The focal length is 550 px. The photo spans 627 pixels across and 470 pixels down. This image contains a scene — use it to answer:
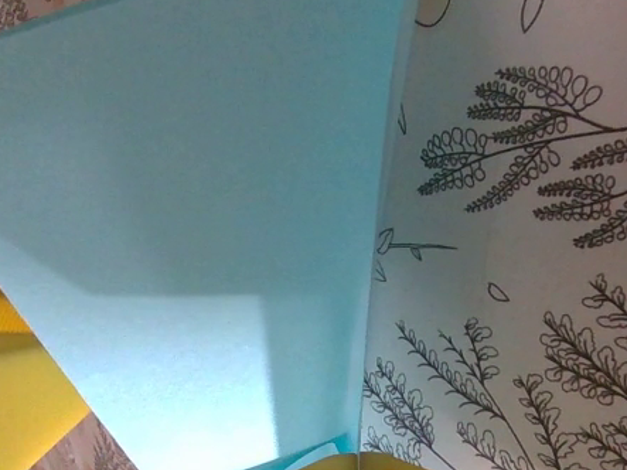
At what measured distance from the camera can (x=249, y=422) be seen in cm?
11.4

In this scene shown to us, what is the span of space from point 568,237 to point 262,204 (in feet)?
0.166

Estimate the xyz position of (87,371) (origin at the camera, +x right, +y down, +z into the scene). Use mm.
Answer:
(-44, 26, 108)

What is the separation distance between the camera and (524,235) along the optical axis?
83 millimetres

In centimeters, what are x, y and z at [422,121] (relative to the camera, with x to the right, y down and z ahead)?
(1.9, -1.9, 9.4)

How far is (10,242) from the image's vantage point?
9.4cm

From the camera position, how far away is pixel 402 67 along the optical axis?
3.76 inches

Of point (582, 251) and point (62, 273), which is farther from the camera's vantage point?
point (62, 273)

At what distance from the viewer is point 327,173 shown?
3.86 inches

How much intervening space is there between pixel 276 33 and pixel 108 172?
0.117 feet

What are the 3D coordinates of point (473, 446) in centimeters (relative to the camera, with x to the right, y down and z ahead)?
(3.0, 3.9, 9.8)

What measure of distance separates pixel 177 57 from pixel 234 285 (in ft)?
0.130

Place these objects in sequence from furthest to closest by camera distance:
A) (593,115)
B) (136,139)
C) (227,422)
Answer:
(227,422)
(136,139)
(593,115)

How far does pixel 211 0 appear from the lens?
0.088 m

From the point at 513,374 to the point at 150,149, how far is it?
0.232 feet

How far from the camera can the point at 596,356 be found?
0.077 meters

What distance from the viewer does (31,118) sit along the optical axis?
0.089 meters

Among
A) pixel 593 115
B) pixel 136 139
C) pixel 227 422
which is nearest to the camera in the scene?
pixel 593 115

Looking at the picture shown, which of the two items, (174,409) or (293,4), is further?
(174,409)

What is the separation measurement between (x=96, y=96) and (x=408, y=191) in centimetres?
5.4

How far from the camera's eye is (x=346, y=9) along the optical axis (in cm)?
8.9
